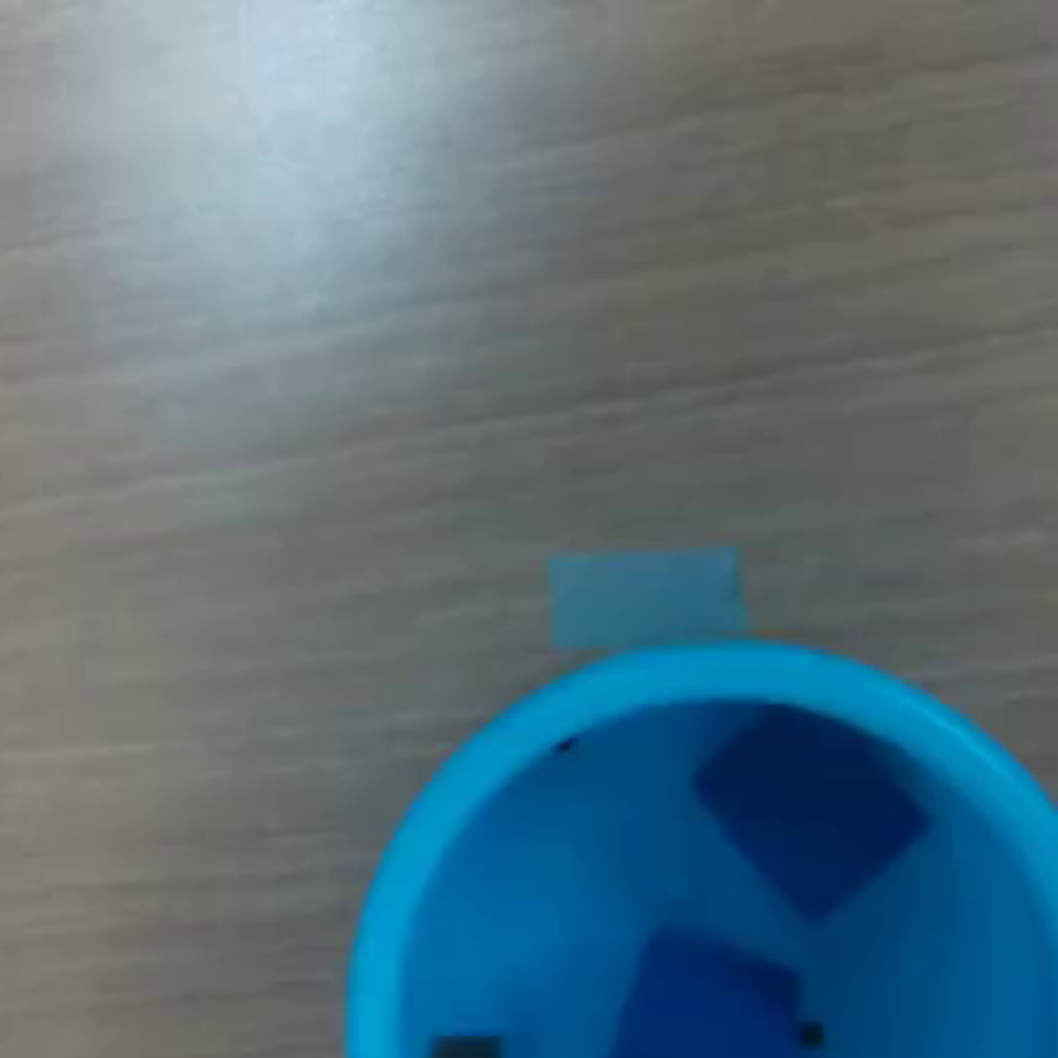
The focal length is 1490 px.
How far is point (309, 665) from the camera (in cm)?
26.7
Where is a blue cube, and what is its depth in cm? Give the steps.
Location: (802, 792)
Edge pixels: (749, 731), (879, 874)
Apparent size = √((879 - 749)² + (874 - 731)²) = 193 px
Real size ≈ 3.2 cm
Depth = focal length · real size / apparent size = 1490 · 3.2 / 193 = 24.7 cm
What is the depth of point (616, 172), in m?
0.26
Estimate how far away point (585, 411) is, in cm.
26.0
